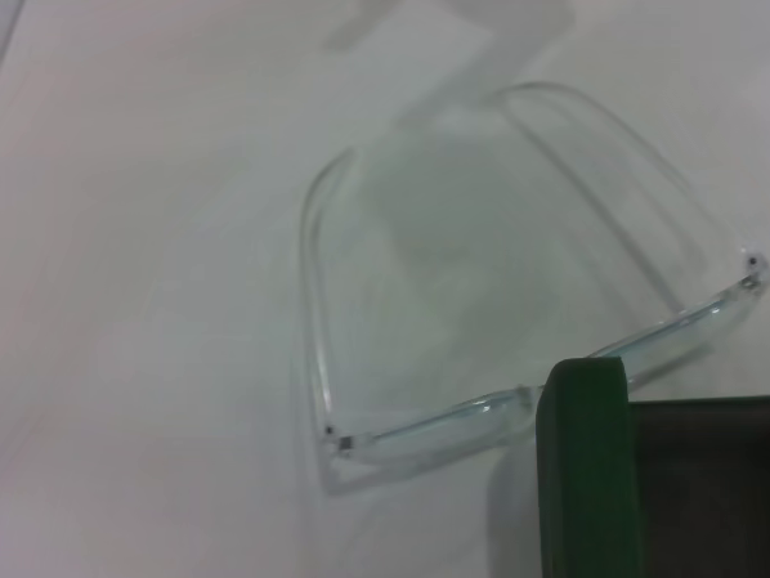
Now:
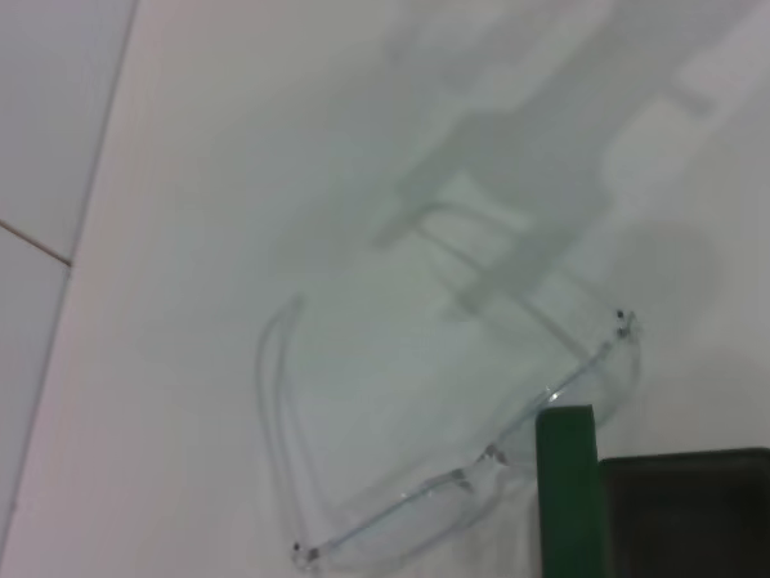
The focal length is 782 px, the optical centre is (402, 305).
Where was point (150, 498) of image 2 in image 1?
[96, 217]
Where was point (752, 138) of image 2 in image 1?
out of view
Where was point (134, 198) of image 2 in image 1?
out of view
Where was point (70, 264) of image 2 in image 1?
out of view
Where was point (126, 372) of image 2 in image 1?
[77, 97]
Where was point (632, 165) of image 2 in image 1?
out of view
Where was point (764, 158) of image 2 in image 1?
out of view
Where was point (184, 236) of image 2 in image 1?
out of view
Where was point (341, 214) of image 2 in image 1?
out of view
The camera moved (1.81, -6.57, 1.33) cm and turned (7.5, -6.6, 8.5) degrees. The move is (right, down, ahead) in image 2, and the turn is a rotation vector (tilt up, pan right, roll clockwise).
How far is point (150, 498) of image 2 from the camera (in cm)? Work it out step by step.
Same point in image 1: (96, 217)
Lens distortion: small
Without the rotation = (96, 217) rotated by (-7.5, 6.6, -8.5) degrees = (195, 359)
Shift in y = 359 − 498 = -139 px
Pixels from centre = 359 − 305 = 54 px
Depth = (focal length × move down − pixels from centre × move ahead) ÷ shift = (782 × (-6.57) − 54 × 1.33) ÷ (-139) = (-5137.74 − 71.82) ÷ (-139) = -5209.56 ÷ (-139) = 37.5 cm
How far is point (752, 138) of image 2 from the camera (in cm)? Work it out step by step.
Same point in image 1: out of view, so can't triangulate
Depth ≈ 32.0 cm
